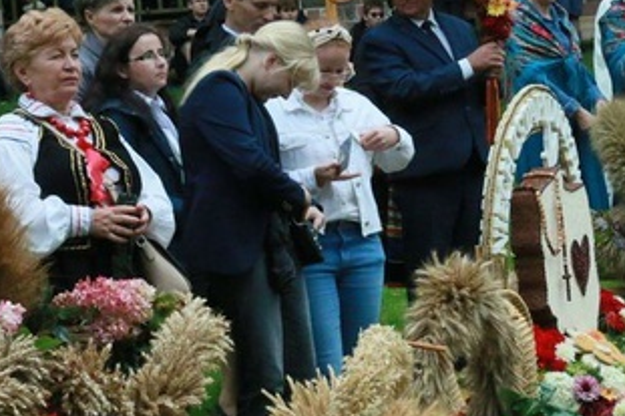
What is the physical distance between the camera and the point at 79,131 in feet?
23.4

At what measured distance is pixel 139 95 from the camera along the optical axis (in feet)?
26.3

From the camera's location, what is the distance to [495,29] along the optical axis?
9.36 m

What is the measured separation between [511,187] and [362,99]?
67cm

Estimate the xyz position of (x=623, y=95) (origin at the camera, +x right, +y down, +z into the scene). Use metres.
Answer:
(1.62, -0.58, 11.61)

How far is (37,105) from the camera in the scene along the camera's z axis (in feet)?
23.2

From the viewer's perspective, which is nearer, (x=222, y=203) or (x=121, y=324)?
(x=121, y=324)

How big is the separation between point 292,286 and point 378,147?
96 cm

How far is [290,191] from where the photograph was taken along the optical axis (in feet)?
23.9

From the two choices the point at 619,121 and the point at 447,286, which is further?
the point at 619,121

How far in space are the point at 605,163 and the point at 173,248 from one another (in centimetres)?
383

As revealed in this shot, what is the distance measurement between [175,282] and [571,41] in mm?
4486

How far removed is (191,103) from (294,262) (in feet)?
2.07

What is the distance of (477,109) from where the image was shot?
30.5 feet

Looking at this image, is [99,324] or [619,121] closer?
[99,324]

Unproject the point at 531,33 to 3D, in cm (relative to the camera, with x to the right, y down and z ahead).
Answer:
(109, -87, 1108)

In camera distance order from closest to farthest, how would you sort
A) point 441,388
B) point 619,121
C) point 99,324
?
point 99,324
point 441,388
point 619,121

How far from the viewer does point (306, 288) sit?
26.2 feet

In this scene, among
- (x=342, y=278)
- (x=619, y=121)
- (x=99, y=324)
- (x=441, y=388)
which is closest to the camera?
(x=99, y=324)

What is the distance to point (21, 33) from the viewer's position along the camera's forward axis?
23.0 feet

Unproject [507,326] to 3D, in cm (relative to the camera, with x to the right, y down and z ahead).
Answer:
(64, 39, 739)

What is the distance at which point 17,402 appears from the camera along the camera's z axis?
427 centimetres

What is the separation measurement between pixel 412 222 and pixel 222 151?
6.84 feet
